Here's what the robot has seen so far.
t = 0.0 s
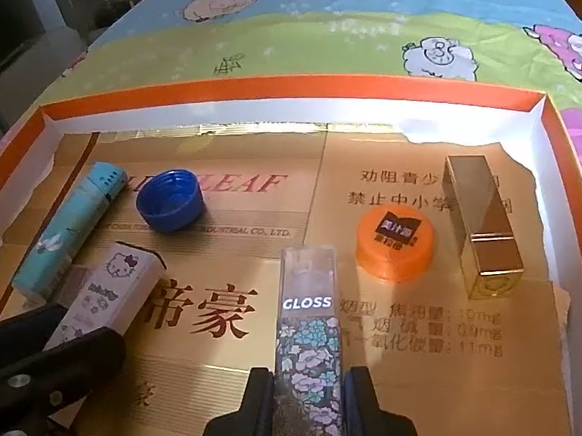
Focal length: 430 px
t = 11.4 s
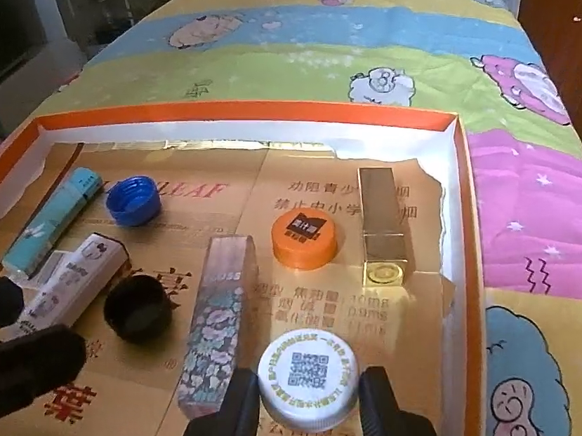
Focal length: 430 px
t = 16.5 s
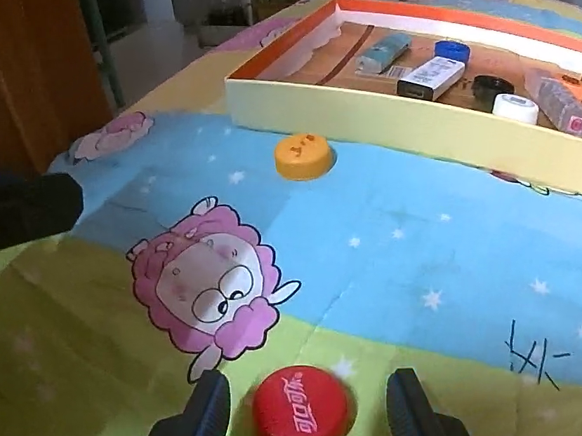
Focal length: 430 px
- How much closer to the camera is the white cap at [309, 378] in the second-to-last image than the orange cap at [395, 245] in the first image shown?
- 1.5in.
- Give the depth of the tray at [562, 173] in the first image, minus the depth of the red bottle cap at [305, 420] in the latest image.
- 1.4in.
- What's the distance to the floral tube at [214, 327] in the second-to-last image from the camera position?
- About 6.1in.
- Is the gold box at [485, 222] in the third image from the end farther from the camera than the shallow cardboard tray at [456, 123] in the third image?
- No.
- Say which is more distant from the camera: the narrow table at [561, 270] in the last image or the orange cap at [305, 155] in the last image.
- The orange cap.
